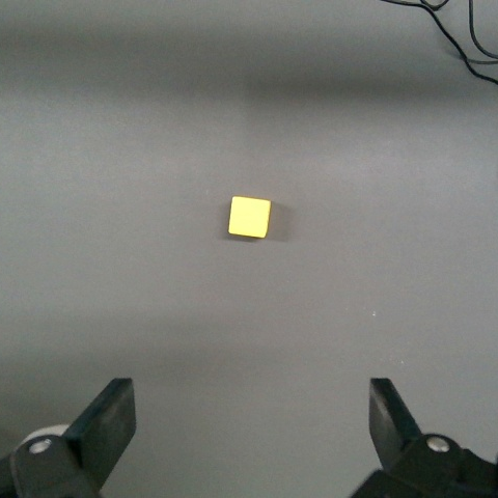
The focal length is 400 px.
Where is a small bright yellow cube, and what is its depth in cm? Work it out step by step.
Location: (250, 213)
Opposite edges: (247, 236), (251, 198)
Span in the image = √((251 - 247)² + (236 - 198)²) = 38 px
Actual span ≈ 5.2 cm
Distance = focal length × actual span / span in the image = 400 × 5.2 / 38 = 54.7 cm
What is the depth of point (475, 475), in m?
0.099
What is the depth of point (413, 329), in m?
0.599
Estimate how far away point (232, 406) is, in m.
0.623
